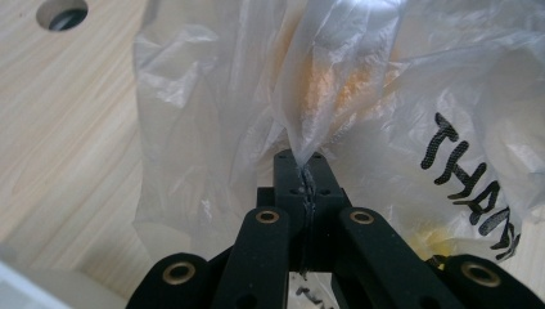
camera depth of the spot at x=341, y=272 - 0.075 metres
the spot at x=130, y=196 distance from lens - 0.225 metres
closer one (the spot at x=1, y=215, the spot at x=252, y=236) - the spot at x=252, y=236
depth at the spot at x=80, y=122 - 0.244 metres
